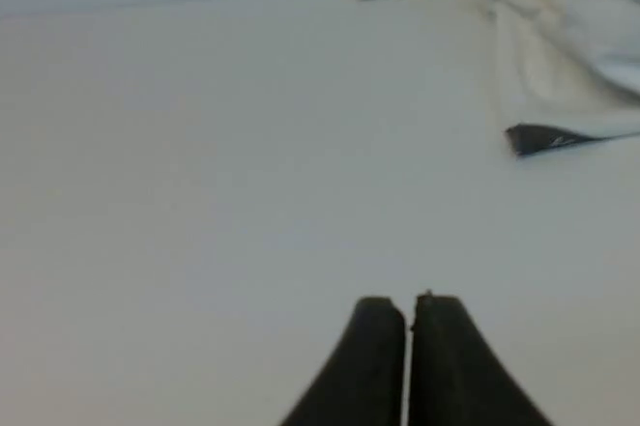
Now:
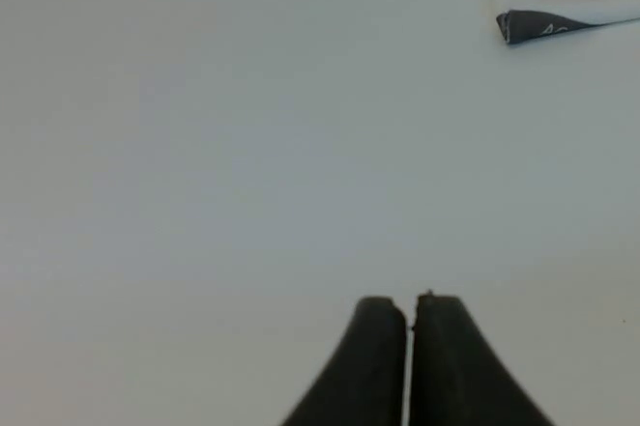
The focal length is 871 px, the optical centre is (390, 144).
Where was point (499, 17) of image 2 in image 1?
[508, 130]
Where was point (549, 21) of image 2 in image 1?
[557, 134]
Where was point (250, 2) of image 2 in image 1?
[269, 115]
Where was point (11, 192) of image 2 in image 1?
[38, 304]
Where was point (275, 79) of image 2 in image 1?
[293, 192]
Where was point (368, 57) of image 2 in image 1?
[383, 170]
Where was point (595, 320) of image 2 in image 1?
out of view
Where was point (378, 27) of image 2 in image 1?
[391, 140]
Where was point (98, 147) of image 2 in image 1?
[122, 259]
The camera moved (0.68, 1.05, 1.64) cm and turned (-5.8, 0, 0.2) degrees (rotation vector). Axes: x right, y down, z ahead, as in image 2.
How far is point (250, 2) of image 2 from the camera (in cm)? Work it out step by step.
In image 1: (269, 115)
Lens distortion: small
Without the rotation = (269, 115) rotated by (5.8, 0, -0.2) degrees = (268, 27)
Parallax in y = 27 - 2 = 25 px
Pixels from centre = 27 - 144 = -117 px
Depth = (focal length * move down - pixels from centre * move ahead) / parallax = (871 * 1.05 - (-117) * 1.64) / 25 = (914.55 - (-191.88)) / 25 = 1106.43 / 25 = 44.3 cm
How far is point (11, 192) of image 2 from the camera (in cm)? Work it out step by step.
In image 1: (38, 304)
Lens distortion: small
Without the rotation = (38, 304) rotated by (5.8, 0, -0.2) degrees = (43, 215)
Parallax in x = 43 - 11 = 32 px
Pixels from centre = 43 - 390 = -347 px
Depth = (focal length * move right - pixels from centre * move ahead) / parallax = (871 * 0.68 - (-347) * 1.64) / 32 = (592.28 - (-569.08)) / 32 = 1161.36 / 32 = 36.3 cm
